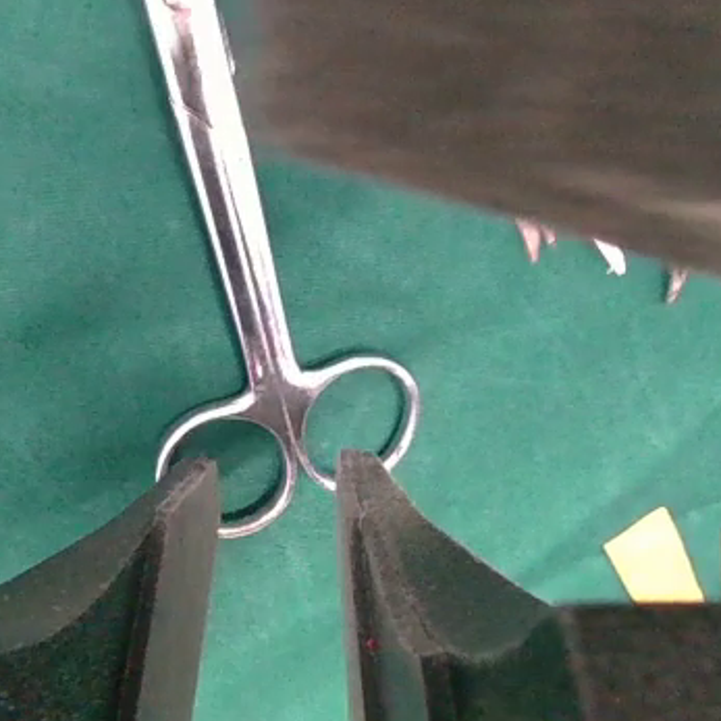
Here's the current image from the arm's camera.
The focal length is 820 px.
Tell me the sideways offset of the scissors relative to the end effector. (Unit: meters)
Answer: left: 0.005
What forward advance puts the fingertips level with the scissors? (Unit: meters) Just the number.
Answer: 0.024
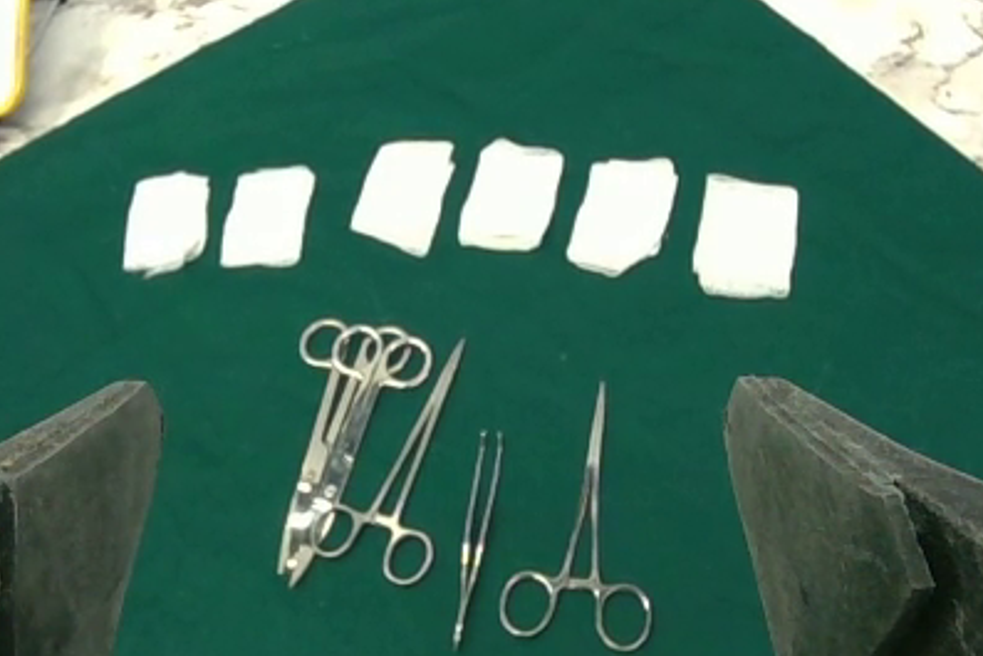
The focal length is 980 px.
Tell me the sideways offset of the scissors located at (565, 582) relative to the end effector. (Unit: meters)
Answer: right: 0.044
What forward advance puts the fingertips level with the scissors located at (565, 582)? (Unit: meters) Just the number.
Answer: 0.089
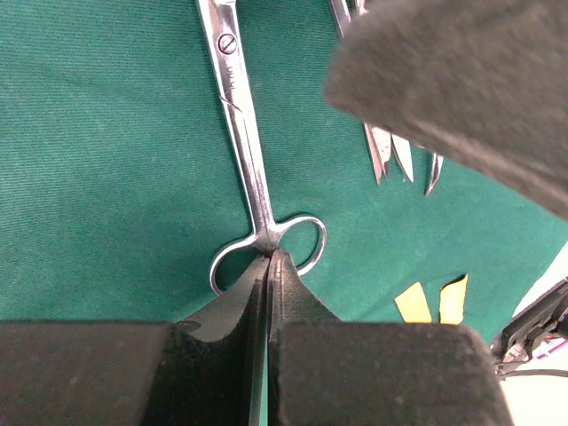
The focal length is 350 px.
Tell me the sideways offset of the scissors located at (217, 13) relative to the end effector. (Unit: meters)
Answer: left: 0.012
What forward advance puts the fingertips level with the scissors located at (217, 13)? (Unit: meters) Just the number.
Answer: 0.024
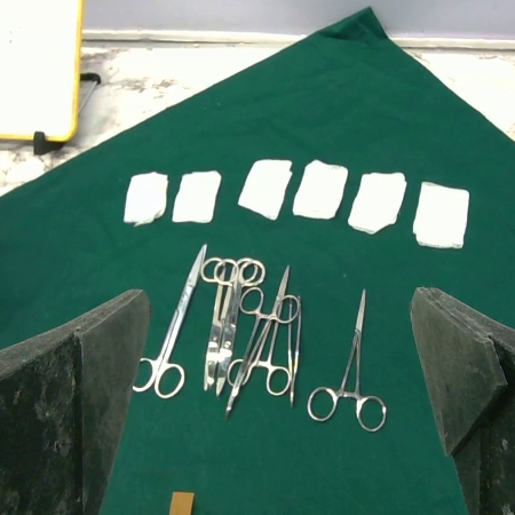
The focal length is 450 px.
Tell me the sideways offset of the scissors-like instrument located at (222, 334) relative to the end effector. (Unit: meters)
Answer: left: 0.065
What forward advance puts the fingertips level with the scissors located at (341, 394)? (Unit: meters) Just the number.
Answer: 0.064
